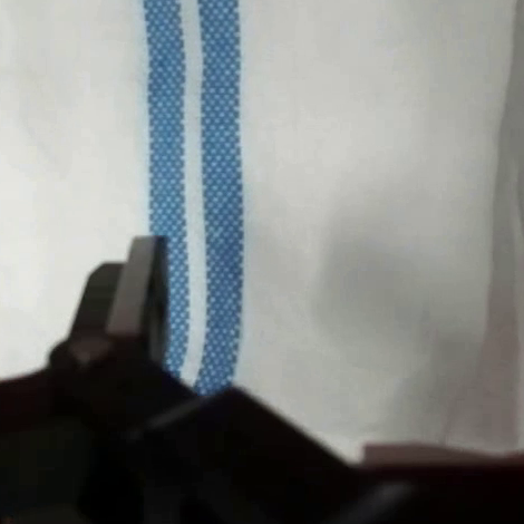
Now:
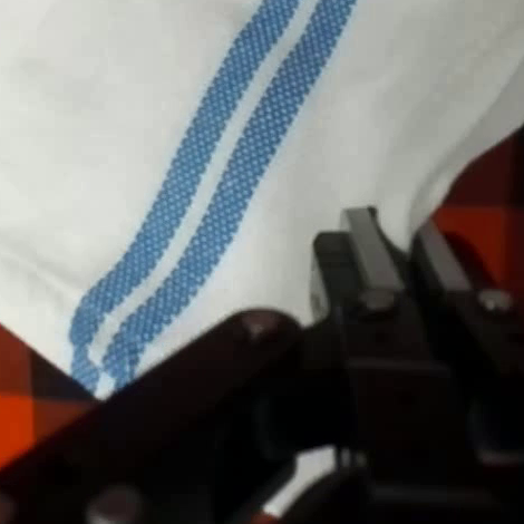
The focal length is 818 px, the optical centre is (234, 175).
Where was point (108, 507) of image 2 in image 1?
on the gripper
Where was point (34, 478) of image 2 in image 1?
on the gripper
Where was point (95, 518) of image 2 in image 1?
on the gripper
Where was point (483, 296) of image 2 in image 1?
on the gripper
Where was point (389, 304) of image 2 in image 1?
on the gripper
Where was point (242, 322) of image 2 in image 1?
on the gripper
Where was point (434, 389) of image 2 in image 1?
on the gripper
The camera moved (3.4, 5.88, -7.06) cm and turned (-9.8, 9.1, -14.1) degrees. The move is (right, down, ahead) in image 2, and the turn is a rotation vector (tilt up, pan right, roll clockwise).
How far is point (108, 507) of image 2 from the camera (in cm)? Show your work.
Match in image 1: it moves with the camera, so can't triangulate
Estimated depth ~ 8.6 cm
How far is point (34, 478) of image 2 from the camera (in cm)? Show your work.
Match in image 1: it moves with the camera, so can't triangulate
Estimated depth ~ 9.0 cm
